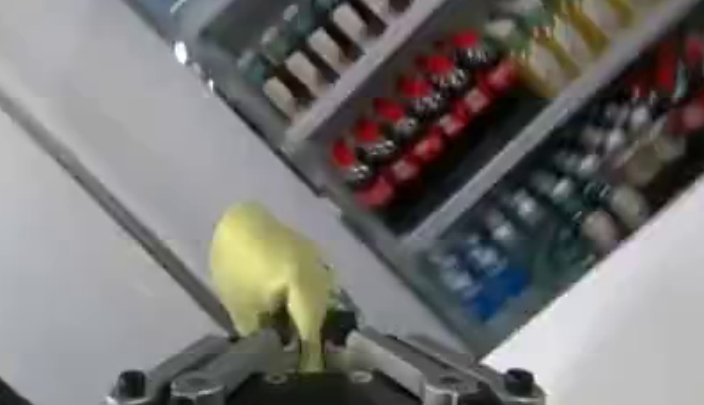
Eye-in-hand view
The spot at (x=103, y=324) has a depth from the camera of 6.6 ft.
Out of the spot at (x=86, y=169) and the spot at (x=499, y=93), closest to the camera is the spot at (x=499, y=93).
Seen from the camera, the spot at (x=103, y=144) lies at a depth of 6.2 ft.
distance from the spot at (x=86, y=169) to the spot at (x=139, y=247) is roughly 1.1 ft
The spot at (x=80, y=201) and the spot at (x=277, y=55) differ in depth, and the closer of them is the spot at (x=277, y=55).
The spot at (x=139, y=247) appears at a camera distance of 6.5 ft.
